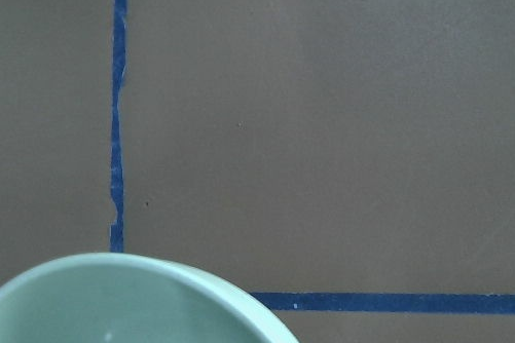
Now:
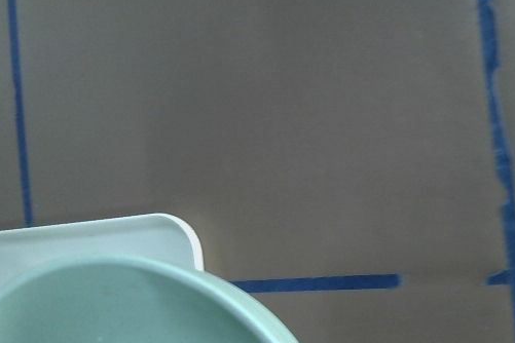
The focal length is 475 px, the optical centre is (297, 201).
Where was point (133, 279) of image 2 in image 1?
moved
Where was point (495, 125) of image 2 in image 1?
[114, 144]
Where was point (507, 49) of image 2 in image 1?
[131, 69]
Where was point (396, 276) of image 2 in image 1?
hidden
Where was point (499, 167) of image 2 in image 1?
[113, 187]
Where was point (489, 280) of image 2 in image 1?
hidden
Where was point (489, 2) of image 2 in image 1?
[122, 20]
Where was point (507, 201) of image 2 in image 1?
[116, 221]
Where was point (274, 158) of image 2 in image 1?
out of view
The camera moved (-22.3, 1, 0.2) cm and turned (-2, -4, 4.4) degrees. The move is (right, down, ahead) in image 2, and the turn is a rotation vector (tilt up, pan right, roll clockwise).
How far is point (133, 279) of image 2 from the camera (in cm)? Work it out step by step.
Match in image 1: it moved, so can't triangulate
Depth by eye ~ 18.5 cm
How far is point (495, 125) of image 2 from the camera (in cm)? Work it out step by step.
Match in image 1: (114, 144)
Lens distortion: small
Corrected for the turn = (114, 144) rotated by (2, 4, -4.4) degrees = (146, 141)
Parallax in x = 146 - 495 = -349 px
Pixels from centre = 146 - 297 = -151 px
Depth = (focal length * move right - pixels from centre * move ahead) / parallax = (475 * (-22.3) - (-151) * 0.2) / (-349) = (-10592.5 - (-30.2)) / (-349) = -10562.3 / (-349) = 30.3 cm
